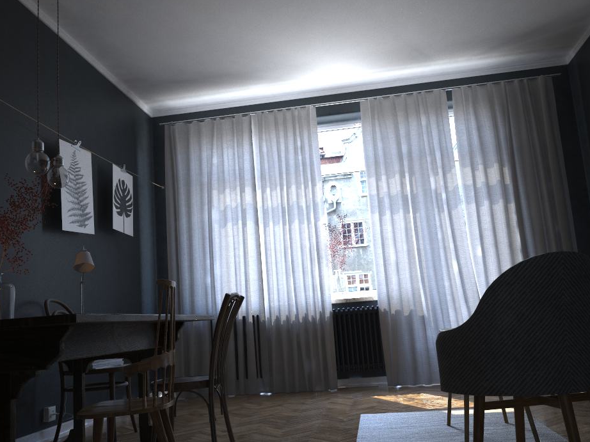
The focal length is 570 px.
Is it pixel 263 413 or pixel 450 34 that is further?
pixel 450 34

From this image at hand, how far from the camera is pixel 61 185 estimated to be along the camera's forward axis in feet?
9.67

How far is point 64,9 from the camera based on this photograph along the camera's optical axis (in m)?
4.12

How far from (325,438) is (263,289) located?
96.3 inches

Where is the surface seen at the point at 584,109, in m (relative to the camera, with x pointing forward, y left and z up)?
(5.31, -2.69, 1.04)

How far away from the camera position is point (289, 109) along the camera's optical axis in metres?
5.76

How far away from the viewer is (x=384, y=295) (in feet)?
17.5

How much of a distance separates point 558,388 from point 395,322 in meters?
3.43

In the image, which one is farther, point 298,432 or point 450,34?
point 450,34

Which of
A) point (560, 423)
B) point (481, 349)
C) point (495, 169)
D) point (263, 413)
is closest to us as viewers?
point (481, 349)

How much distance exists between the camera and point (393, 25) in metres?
4.72

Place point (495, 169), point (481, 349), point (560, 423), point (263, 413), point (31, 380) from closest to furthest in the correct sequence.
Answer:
point (481, 349) < point (560, 423) < point (31, 380) < point (263, 413) < point (495, 169)

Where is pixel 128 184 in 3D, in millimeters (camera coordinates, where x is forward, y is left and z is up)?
(5117, 1506, 329)

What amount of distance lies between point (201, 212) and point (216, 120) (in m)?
0.96

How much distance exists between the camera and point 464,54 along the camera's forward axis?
535cm

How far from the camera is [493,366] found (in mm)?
1892

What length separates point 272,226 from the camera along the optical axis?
559 cm

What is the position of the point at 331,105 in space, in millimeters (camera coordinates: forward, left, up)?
(5892, -374, 1192)

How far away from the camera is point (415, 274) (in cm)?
527

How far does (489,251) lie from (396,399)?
1710 millimetres

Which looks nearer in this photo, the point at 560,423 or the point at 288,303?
the point at 560,423

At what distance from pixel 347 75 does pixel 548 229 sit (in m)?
2.39

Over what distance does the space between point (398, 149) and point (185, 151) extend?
2.15 metres
